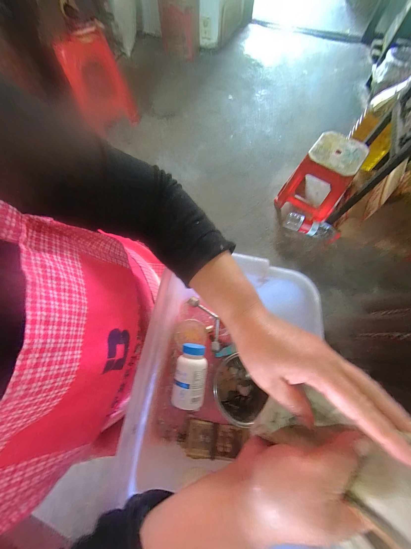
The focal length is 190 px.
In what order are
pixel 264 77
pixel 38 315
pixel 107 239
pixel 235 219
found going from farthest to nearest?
pixel 264 77, pixel 235 219, pixel 107 239, pixel 38 315

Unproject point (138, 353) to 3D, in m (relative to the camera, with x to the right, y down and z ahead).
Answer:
(-0.091, 0.107, 0.252)

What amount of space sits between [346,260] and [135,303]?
4.230ft

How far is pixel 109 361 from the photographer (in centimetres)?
18.4

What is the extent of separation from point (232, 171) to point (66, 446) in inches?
59.14

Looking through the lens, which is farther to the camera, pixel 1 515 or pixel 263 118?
pixel 263 118

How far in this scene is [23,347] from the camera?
4.37 inches

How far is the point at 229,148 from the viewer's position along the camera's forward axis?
1.43 metres

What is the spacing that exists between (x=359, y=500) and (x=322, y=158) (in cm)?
118.5

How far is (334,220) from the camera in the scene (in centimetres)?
108.5

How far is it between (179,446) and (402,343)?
61.5 centimetres

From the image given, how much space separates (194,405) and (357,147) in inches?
51.86

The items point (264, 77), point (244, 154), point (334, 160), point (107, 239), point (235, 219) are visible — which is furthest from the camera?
point (264, 77)

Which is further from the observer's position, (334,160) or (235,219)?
(235,219)

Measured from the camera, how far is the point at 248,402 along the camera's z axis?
0.39 m

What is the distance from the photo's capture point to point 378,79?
1449 mm

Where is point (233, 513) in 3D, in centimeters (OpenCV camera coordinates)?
(2.2, 18.8, 14.6)

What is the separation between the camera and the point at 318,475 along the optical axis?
135 millimetres

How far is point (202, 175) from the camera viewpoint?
1.35 meters

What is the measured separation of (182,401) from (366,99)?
2583 mm

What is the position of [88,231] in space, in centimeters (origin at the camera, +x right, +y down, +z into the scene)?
(-11.6, -4.3, 18.5)

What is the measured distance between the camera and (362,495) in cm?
13.0

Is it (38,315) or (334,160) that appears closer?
(38,315)
